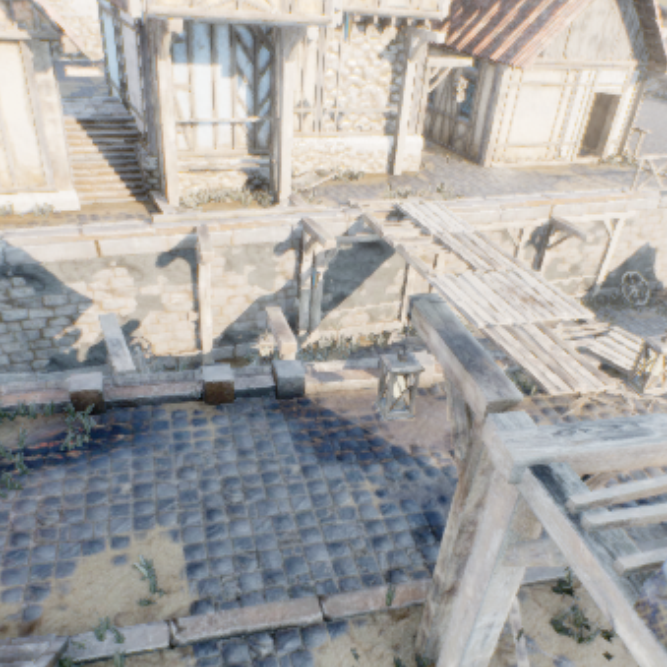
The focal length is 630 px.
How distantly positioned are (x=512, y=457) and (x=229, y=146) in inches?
551

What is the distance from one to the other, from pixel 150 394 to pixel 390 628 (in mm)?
4591

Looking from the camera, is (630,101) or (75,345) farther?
(630,101)

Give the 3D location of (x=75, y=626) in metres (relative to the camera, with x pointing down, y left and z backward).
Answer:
(2.72, 2.38, -5.51)

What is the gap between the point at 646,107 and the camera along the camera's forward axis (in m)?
34.8

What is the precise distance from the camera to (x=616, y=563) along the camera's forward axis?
9.19ft

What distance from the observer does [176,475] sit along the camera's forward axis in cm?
741

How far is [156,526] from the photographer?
6666mm

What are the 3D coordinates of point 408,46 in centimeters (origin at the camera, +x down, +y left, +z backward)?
(-745, -201, -1803)

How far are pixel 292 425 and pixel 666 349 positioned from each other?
15.1 ft

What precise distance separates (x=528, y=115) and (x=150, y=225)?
1303cm

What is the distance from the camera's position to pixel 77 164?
51.2 feet

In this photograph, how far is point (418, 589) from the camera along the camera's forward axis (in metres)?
6.10

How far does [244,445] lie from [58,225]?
848 centimetres

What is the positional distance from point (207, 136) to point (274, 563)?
39.0 ft

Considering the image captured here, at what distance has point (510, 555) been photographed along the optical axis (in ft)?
12.3

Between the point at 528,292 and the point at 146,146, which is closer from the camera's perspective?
the point at 528,292

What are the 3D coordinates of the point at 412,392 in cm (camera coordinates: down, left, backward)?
(55, -69, -544)

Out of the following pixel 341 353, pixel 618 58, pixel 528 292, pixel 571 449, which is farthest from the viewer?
pixel 618 58

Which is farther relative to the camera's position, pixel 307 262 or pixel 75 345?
pixel 307 262

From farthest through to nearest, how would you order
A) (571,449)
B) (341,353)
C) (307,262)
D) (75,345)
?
(341,353), (307,262), (75,345), (571,449)

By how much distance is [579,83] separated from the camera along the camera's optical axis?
69.6 ft

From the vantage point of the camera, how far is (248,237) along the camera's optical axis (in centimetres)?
1478
